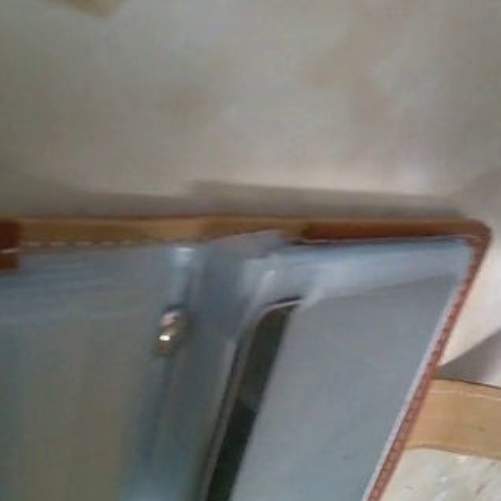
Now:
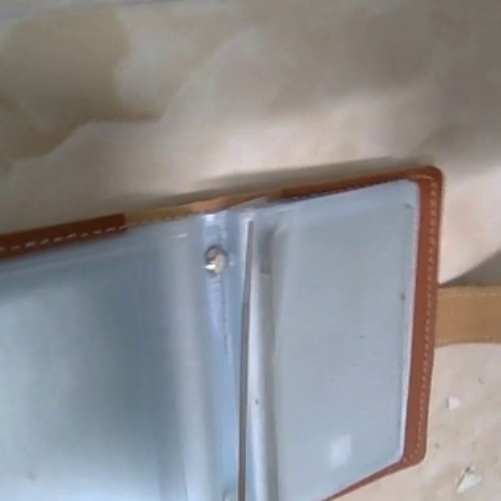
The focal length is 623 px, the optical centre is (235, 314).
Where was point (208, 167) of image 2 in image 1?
[183, 150]
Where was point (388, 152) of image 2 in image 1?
[430, 188]
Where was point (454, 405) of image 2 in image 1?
out of view
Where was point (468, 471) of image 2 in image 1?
out of view
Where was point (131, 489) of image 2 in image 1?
out of view
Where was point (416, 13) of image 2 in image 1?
out of view
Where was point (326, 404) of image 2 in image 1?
out of view
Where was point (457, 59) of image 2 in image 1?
out of view
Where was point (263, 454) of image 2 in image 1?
out of view
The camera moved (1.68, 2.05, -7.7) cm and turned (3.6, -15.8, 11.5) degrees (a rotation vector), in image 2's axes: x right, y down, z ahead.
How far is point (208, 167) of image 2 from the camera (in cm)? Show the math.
Same point in image 1: (183, 150)
Lens distortion: small
Corrected for the turn = (183, 150) rotated by (-3.6, 15.8, -11.5) degrees = (327, 186)
Disparity in x = 327 - 208 = 119 px
Pixels from centre = 327 - 235 = 92 px
Depth = (focal length · move right - pixels from centre · move ahead) / disparity = (623 · 1.68 - 92 · (-7.7)) / 119 = (1046.64 - (-708.4)) / 119 = 1755.04 / 119 = 14.7 cm
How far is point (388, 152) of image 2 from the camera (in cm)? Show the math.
Same point in image 1: (430, 188)
Lens distortion: small
Corrected for the turn = (430, 188) rotated by (-3.6, 15.8, -11.5) degrees = (606, 156)
Disparity in x = 606 - 388 = 218 px
Pixels from centre = 606 - 235 = 371 px
Depth = (focal length · move right - pixels from centre · move ahead) / disparity = (623 · 1.68 - 371 · (-7.7)) / 218 = (1046.64 - (-2856.7)) / 218 = 3903.34 / 218 = 17.9 cm
